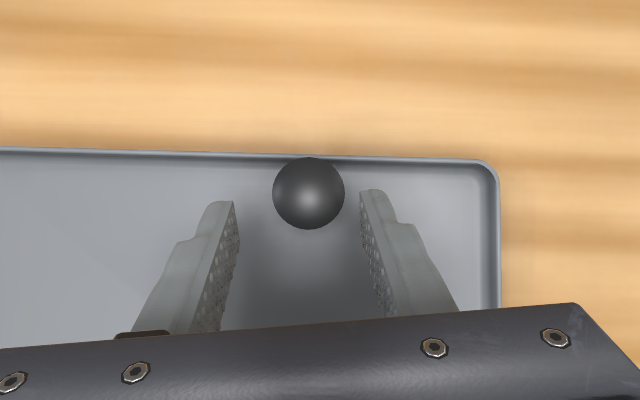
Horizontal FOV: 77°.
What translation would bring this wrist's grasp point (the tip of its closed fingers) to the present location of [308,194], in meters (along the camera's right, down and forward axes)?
(0.003, -0.010, 0.032)

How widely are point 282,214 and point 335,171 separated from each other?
0.110 feet

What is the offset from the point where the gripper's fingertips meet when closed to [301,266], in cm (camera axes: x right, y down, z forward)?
(-0.2, 3.0, 6.2)

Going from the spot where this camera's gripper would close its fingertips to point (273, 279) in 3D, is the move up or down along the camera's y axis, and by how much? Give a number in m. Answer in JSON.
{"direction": "down", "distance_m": 0.037}

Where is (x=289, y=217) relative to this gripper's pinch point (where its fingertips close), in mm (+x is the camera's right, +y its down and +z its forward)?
(-6, 2, 33)

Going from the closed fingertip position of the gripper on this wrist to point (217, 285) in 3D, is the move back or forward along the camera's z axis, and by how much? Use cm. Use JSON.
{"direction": "back", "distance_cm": 4.0}

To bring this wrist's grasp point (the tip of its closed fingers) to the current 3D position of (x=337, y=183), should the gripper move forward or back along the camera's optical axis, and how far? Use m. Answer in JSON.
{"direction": "forward", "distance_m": 0.035}

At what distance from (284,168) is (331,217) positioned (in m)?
0.03

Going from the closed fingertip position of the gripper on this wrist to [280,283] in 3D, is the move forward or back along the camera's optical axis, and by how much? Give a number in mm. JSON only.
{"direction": "forward", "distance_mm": 61}

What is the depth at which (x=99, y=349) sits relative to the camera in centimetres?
7.3

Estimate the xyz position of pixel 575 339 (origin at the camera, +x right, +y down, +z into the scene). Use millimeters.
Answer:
(43, 24, 69)

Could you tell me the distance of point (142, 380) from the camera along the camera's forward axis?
0.07 metres

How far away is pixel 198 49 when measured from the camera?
0.24m

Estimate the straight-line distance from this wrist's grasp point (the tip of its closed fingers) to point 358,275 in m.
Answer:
0.08

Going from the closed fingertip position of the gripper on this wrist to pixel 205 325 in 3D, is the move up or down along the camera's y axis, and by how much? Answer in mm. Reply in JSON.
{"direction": "down", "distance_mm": 27}

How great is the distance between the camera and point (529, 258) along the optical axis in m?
0.23

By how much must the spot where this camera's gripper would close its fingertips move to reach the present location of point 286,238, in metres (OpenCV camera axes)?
(-0.010, 0.015, 0.063)

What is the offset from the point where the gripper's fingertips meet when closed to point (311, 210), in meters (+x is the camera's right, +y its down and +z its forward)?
(0.005, -0.002, 0.032)

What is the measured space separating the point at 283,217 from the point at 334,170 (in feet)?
0.11

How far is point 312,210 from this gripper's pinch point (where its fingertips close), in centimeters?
3.2
